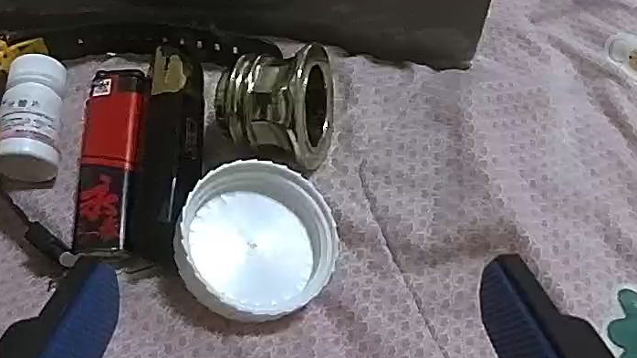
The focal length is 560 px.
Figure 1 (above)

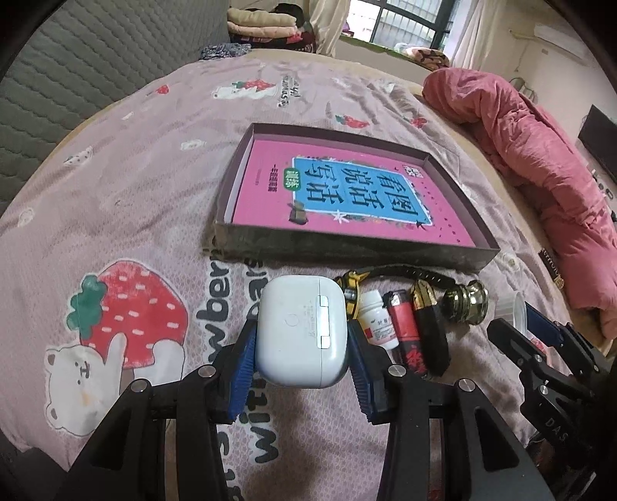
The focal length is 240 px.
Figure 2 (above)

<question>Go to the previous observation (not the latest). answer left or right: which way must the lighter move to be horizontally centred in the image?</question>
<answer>right</answer>
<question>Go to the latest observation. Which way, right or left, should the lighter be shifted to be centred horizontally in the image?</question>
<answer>left</answer>
